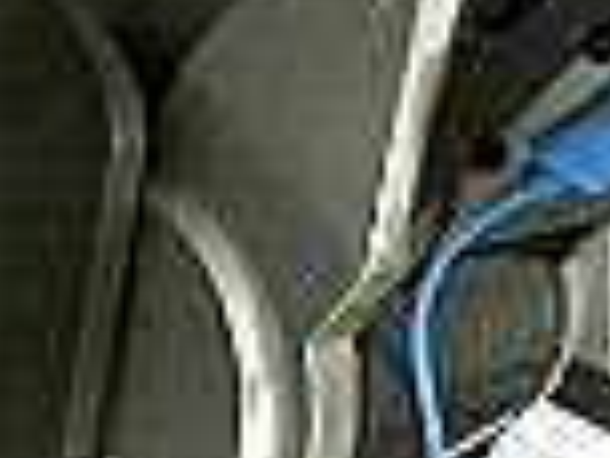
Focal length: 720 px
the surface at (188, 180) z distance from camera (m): 0.181
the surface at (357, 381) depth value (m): 0.177
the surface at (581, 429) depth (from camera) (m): 0.927
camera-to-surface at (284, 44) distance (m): 0.170
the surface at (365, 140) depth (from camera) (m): 0.161
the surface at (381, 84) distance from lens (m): 0.161
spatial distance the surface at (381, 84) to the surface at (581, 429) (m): 0.869
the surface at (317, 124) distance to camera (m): 0.166
